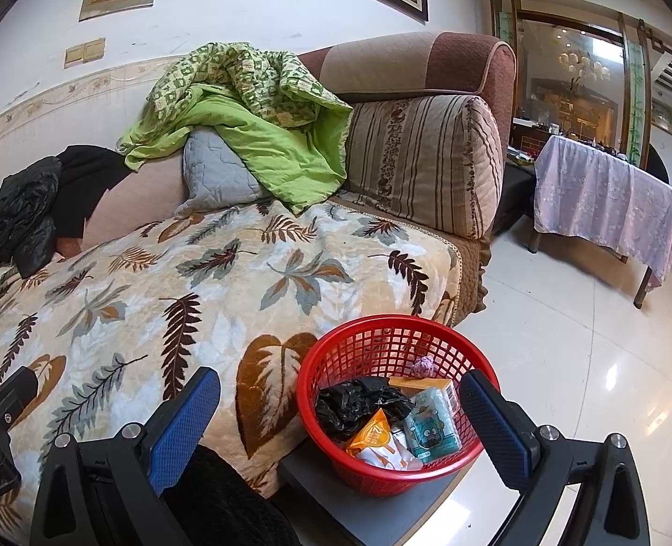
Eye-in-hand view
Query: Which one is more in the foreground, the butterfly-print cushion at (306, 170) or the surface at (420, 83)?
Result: Butterfly-print cushion not found.
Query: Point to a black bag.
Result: (359, 404)
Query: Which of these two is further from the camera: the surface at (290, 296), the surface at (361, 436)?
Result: The surface at (290, 296).
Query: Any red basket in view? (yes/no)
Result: Yes.
